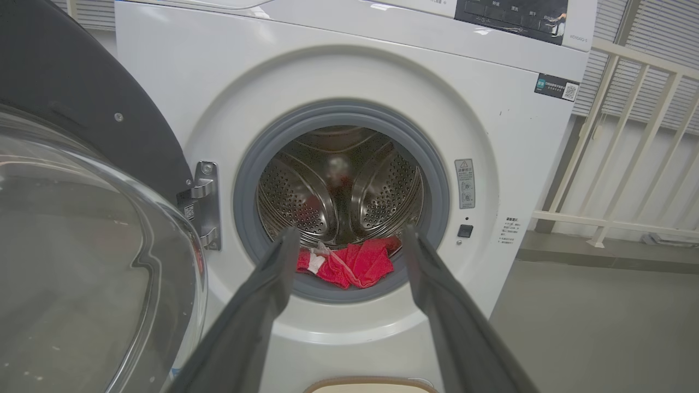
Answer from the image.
> What's the range from the camera to the surface at x=586, y=121? (in inches)
The distance between the lens and the surface at x=586, y=121 is 43.5 in.
> Tell me the distance between the surface at x=552, y=48 and the surface at x=373, y=80. (in inches)
The straight-line distance between the surface at x=552, y=48 and the surface at x=373, y=80 is 9.2 in.
> Kindly provide the distance between the surface at x=586, y=121 and the surface at x=500, y=138. (in inches)
The distance from the surface at x=586, y=121 to the surface at x=500, y=138 is 44.4 in.
